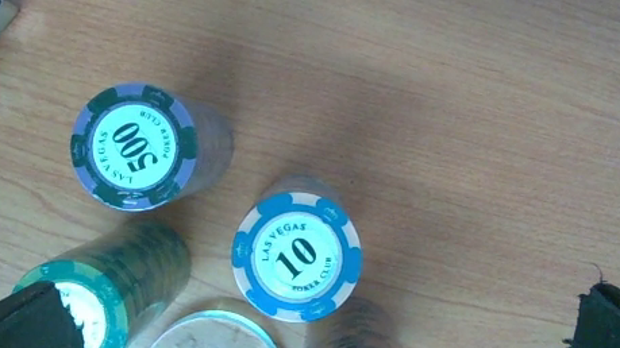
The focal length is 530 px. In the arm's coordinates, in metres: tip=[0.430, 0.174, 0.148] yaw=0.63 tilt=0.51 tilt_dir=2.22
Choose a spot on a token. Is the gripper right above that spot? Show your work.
Token: at (295, 252)
Spot straight below the gripper: (324, 247)
Gap right in the picture ≈ -0.009 m
Gap up in the picture ≈ -0.002 m
Picture right, in the arm's axes = (cos(yaw), sin(yaw)) = (cos(0.63), sin(0.63)) = (0.808, 0.589)
Picture up, in the arm's axes = (-sin(yaw), cos(yaw)) = (-0.589, 0.808)
Move = gap right × picture right + gap up × picture up = -0.009 × (0.808, 0.589) + (-0.002) × (-0.589, 0.808) = (-0.006, -0.007) m
New position = tip + move = (0.430, 0.174) + (-0.006, -0.007) = (0.424, 0.167) m
Distance to move = √((-0.006)² + (-0.007)²) = 0.009 m
Lined up (within 0.02 m)? 0.009 < 0.02, so yes
